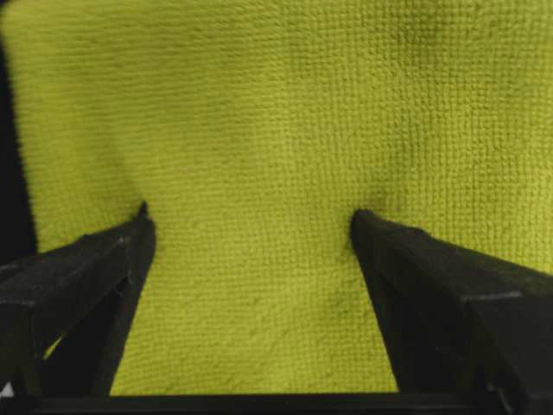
**Question:** At what distance from the camera does point x=310, y=213 appear?
A: 10.2in
B: 6.3in
**Answer:** B: 6.3in

**Question:** Please report the distance between the lens and point x=288, y=143.
A: 13.3in
B: 28.5in
C: 61.1in
D: 6.2in
**Answer:** D: 6.2in

**Question:** Could you estimate how far point x=171, y=216 is from the camera?
A: 3.2in
B: 1.6in
C: 12.6in
D: 6.3in
**Answer:** D: 6.3in

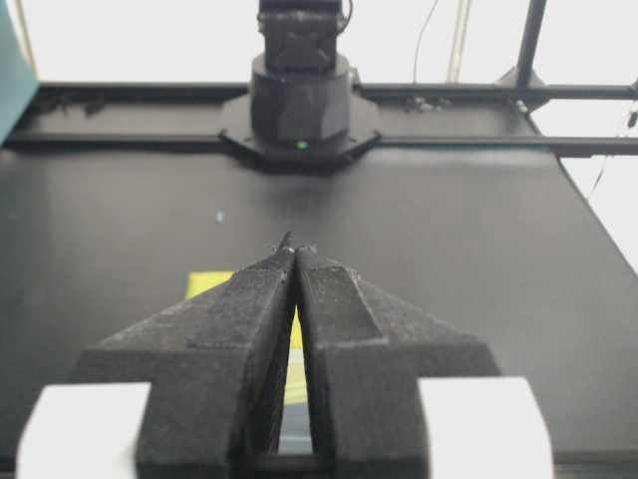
**Question:** At what distance from the camera does point x=124, y=164 appear?
A: 30.2in
B: 125.4in
C: 61.5in
**Answer:** A: 30.2in

**Question:** Please report the distance between the lens and point x=158, y=246.
A: 40.7in
B: 24.1in
**Answer:** B: 24.1in

**Question:** Could you estimate how far point x=501, y=152 is from the camera?
A: 20.0in
B: 31.9in
C: 12.5in
**Answer:** B: 31.9in

